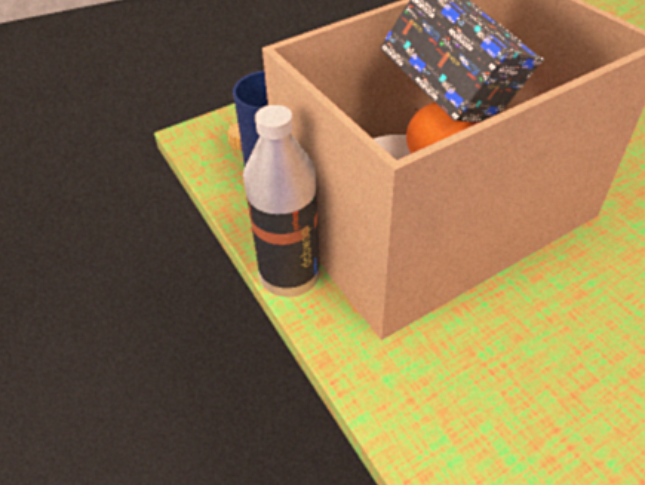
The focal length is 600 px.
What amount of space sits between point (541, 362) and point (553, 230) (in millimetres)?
151

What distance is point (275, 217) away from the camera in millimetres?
534

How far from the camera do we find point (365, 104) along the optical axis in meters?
0.648

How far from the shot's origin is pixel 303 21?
2.612m

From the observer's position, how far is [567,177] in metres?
0.581

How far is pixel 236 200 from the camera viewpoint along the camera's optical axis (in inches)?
28.28

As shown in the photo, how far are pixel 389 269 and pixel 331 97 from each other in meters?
0.207

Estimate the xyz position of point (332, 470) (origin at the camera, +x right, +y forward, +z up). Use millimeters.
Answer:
(21, 1331, -483)

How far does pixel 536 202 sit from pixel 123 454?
1132 mm

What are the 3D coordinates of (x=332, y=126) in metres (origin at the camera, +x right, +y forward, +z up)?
(0.008, 0.479, 0.094)

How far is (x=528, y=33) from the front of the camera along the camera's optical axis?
0.643m

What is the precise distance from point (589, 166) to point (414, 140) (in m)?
0.182

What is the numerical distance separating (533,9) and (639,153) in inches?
10.08

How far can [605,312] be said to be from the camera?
604 millimetres

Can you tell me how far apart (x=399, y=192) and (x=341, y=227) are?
0.393ft

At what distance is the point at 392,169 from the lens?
0.425 meters

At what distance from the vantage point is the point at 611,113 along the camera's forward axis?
54.6cm

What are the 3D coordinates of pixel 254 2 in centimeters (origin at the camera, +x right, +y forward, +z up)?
(-32.1, 274.7, 113.6)
